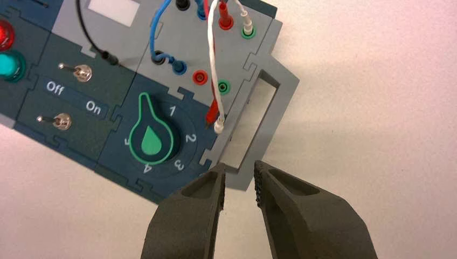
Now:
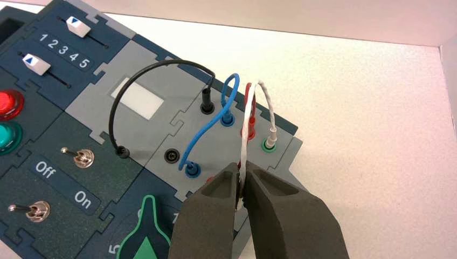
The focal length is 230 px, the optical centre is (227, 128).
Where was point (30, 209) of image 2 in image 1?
[55, 120]
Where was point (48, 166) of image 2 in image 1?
[56, 85]
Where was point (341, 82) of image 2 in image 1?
out of view
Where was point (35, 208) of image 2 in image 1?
[59, 119]
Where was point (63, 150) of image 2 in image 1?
[60, 66]
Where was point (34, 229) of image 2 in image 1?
[64, 134]
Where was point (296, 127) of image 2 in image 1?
[275, 8]
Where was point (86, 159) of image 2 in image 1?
[85, 73]
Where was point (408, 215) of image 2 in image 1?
[402, 88]
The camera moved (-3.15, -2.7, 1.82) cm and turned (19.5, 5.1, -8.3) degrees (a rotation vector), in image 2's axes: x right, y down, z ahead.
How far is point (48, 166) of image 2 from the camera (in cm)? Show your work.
Same point in image 1: (56, 85)
Lens distortion: small
With the camera's turn undone = (56, 85) rotated by (-19.5, -5.1, 8.3) degrees = (30, 136)
Parallax in y = 136 - 166 = -30 px
Pixels from centre = 136 - 128 = 8 px
Depth = (focal length · move down - pixels from centre · move ahead) / parallax = (230 · (-2.7) - 8 · 1.82) / (-30) = (-621 - 14.56) / (-30) = -635.56 / (-30) = 21.2 cm
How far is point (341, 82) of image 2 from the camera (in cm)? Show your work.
Same point in image 1: out of view, so can't triangulate
Depth ≈ 33.6 cm
